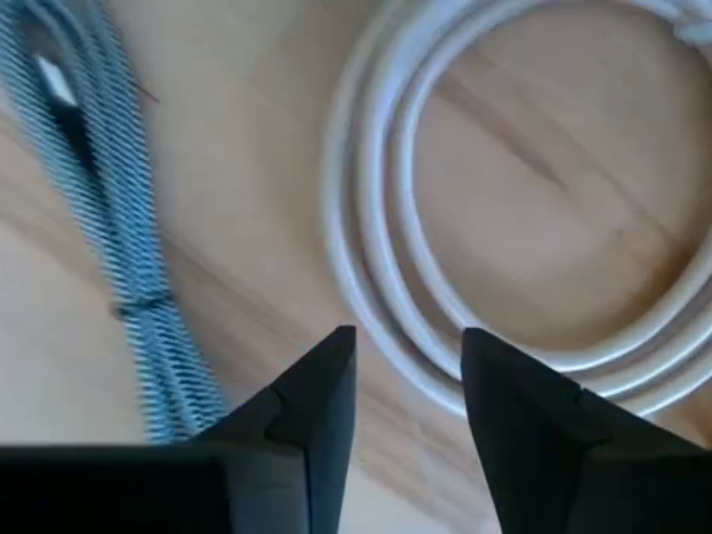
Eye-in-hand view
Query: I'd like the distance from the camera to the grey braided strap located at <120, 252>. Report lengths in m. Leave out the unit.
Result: 0.119
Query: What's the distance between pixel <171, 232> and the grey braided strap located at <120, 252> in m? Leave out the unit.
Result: 0.014
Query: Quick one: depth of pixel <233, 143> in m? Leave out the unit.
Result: 0.126
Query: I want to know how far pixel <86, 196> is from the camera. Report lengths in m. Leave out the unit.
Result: 0.116
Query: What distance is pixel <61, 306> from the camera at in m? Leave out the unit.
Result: 0.130
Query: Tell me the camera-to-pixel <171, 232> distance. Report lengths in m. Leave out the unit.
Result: 0.129
